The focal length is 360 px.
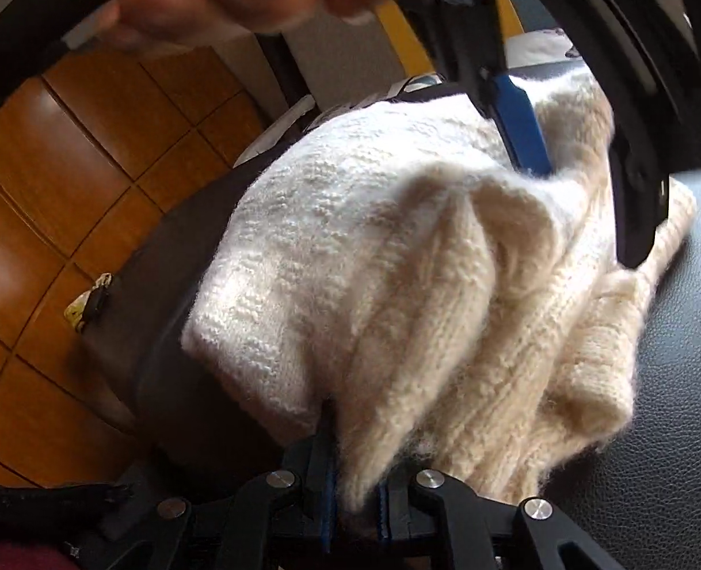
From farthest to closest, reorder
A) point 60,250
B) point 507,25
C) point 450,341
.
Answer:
point 60,250
point 507,25
point 450,341

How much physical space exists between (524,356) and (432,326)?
1.18 inches

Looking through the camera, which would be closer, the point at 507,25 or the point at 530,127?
the point at 530,127

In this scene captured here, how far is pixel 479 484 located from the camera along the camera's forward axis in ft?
0.289

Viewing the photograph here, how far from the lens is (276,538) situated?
6.1cm

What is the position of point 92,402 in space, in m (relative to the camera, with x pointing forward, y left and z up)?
(1.057, 1.003, -0.427)

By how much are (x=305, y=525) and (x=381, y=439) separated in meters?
0.030

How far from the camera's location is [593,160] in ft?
0.351

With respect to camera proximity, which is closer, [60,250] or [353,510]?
[353,510]

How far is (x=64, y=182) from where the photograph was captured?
96.3 centimetres

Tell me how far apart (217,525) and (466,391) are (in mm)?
73

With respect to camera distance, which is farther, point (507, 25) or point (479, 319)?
point (507, 25)

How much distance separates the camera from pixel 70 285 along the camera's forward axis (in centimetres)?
102.3

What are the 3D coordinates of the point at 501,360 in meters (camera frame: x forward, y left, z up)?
(0.093, -0.043, -0.021)

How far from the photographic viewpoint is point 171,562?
4.6cm

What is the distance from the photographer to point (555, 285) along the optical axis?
9.7 cm

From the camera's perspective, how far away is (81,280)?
105.7cm

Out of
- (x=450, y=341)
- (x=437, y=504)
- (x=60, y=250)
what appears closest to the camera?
(x=437, y=504)

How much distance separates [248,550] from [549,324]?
0.097 meters

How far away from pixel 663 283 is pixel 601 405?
0.347 ft

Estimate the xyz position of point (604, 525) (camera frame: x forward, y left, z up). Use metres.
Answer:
(0.088, -0.099, -0.091)

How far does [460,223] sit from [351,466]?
0.072 metres

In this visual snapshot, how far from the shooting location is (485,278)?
3.65 inches
